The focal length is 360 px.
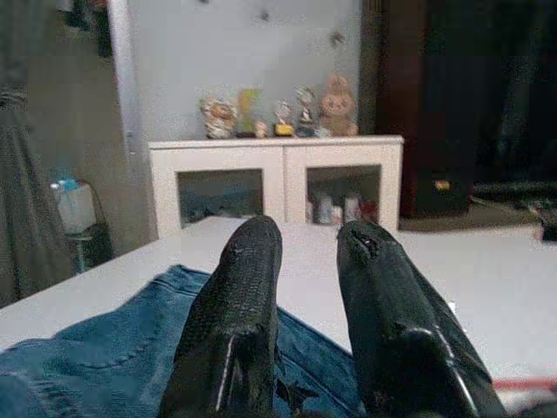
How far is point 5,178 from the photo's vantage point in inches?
42.63

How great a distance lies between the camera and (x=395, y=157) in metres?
1.095

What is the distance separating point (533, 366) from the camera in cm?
32.7

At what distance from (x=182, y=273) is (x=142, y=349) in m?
0.088

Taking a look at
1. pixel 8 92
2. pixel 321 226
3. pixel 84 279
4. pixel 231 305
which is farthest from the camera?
pixel 8 92

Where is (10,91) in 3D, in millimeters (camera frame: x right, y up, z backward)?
(-828, 355, -1070)

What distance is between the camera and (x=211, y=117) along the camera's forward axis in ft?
4.109

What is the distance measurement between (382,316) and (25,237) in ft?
4.400

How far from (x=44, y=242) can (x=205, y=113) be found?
67.7cm

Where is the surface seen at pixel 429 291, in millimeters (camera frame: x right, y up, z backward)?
(29, -16, -68)

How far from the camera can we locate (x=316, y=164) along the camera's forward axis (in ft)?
3.435

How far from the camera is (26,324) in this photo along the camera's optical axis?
15.96 inches

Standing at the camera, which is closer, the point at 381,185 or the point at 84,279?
the point at 84,279

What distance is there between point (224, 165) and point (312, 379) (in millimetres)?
770

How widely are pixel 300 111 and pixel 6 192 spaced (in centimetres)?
100.9

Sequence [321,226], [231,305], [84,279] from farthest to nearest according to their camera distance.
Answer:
[321,226] → [84,279] → [231,305]

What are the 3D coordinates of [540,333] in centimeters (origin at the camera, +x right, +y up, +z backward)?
(28.0, -13.5, -38.0)

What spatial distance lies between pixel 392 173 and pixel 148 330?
3.101ft

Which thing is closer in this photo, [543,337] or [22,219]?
[543,337]

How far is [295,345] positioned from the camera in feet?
1.051

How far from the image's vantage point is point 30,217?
110.5cm

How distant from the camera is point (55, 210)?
1153 mm

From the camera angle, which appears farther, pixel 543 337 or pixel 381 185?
pixel 381 185
